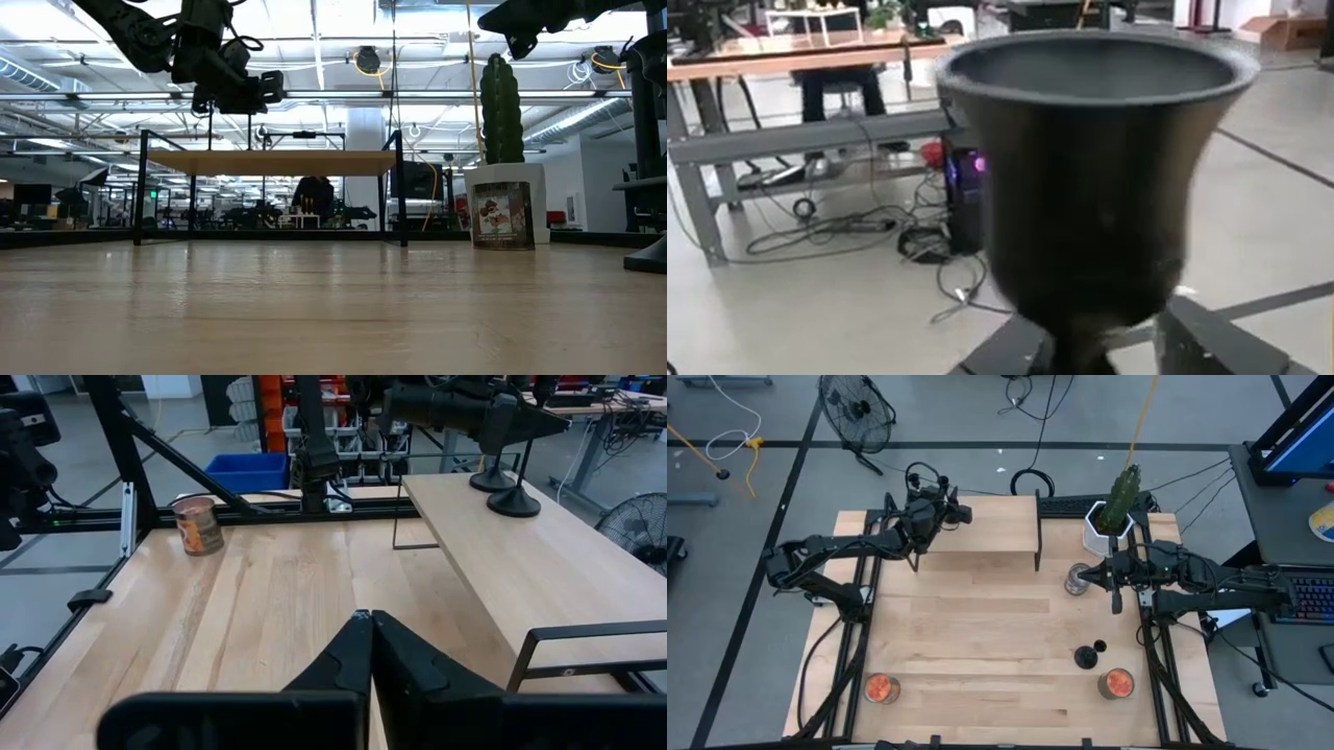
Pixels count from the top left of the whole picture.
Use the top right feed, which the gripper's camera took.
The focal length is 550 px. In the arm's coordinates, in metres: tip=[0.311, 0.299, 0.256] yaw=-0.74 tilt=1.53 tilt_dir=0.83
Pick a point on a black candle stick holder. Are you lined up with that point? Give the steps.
Black candle stick holder: at (1086, 162)
Spot straight below the gripper: (1099, 311)
Error right in the picture ≈ -0.006 m
Error up in the picture ≈ -0.029 m, ignoring height (the point only appears above the landing spot because of the viewpoint)
Picture right, in the arm's axes = (cos(yaw), sin(yaw)) = (cos(-0.74), sin(-0.74)) = (0.738, -0.674)
Picture up, in the arm's axes = (-sin(yaw), cos(yaw)) = (0.674, 0.738)
Move = error right * picture right + error up * picture up = -0.006 * (0.738, -0.674) + (-0.029) * (0.674, 0.738) = (-0.024, -0.017) m
New position = tip + move = (0.311, 0.299) + (-0.024, -0.017) = (0.287, 0.282) m
Distance to move = sqrt((-0.024)^2 + (-0.017)^2) = 0.029 m
Lined up (within 0.02 m)? 0.029 >= 0.02, so no
